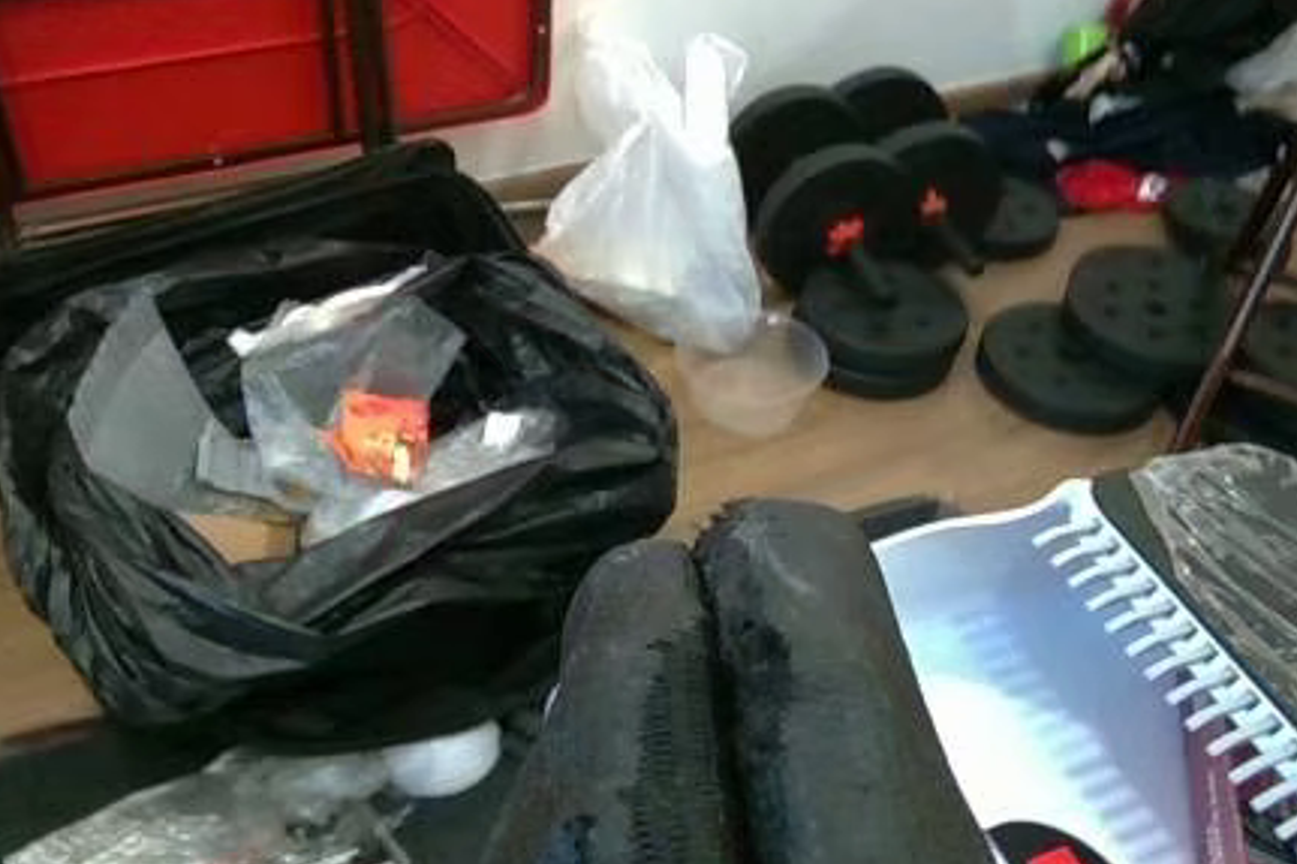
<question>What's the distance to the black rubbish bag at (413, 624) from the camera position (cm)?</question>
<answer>83.2 cm</answer>
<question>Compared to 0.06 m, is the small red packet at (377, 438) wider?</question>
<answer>yes</answer>
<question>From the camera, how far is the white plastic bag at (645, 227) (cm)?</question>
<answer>138.3 cm</answer>
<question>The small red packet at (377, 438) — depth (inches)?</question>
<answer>39.6 in</answer>
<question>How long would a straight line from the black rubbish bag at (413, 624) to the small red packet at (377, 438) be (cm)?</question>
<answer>21.9 cm</answer>
